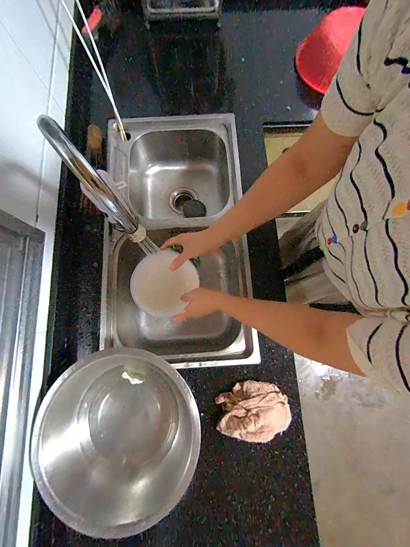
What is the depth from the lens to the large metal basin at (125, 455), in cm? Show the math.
Edge pixels: (114, 348), (114, 539)
Actual span across the line of sight ~ 40.1 cm
Apparent span = 539 - 348 = 191 px
Focal length ~ 210 px
Distance from the camera = focal length * actual span / apparent span = 210 * 40.1 / 191 = 44.1 cm
